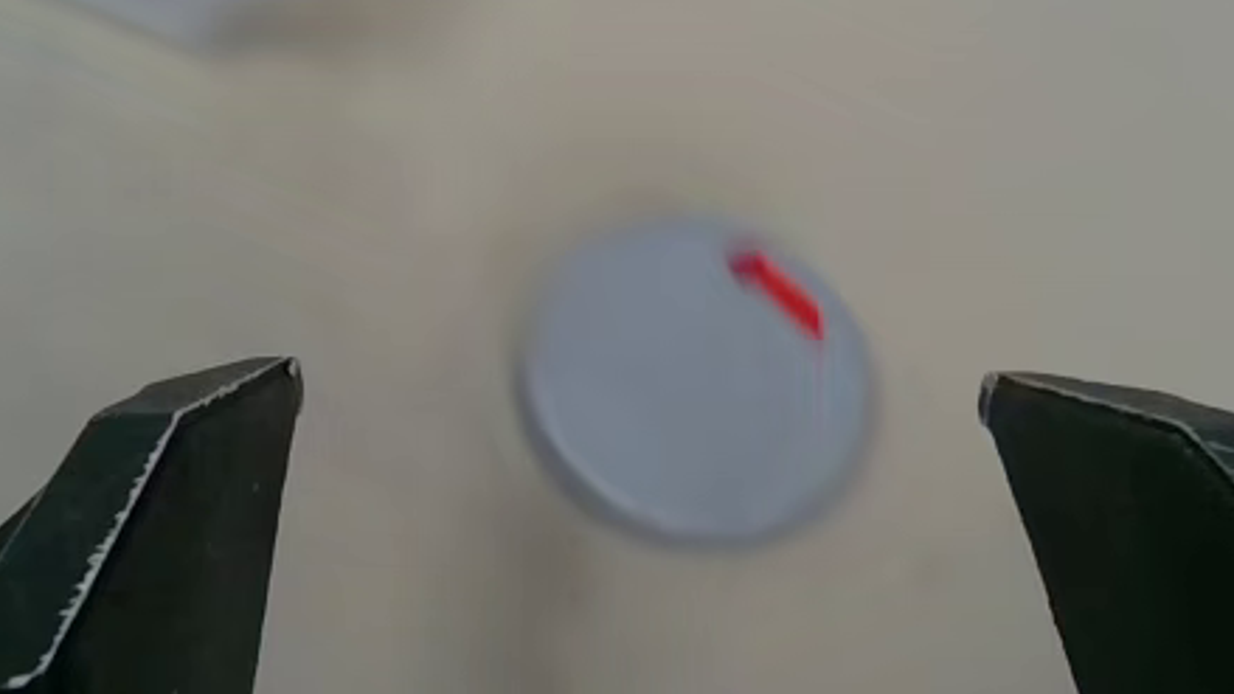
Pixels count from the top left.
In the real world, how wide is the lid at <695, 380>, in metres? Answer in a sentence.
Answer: For the lid at <695, 380>, the width is 0.057 metres.
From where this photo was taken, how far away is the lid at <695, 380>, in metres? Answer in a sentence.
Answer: From the viewpoint of this photo, the lid at <695, 380> is 0.177 metres away.
